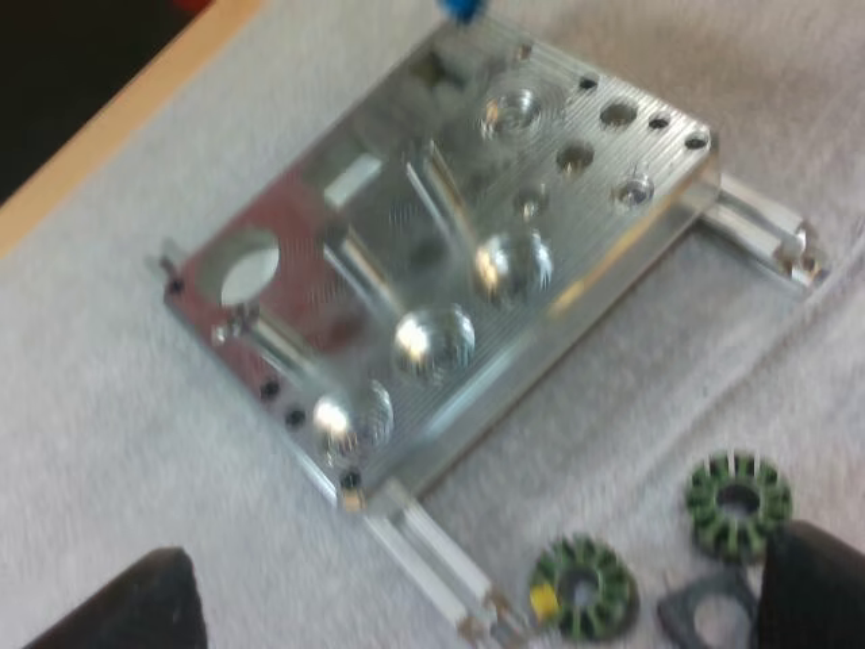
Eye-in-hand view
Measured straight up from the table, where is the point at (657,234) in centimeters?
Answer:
It's 3.8 cm up.
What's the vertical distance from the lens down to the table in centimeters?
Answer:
It's 37.7 cm up.
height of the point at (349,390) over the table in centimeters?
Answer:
It's 5.7 cm up.
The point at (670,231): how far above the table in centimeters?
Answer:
It's 3.1 cm up.
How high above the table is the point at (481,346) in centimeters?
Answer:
Its height is 5.6 cm.
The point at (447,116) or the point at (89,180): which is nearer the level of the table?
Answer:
It's the point at (89,180).
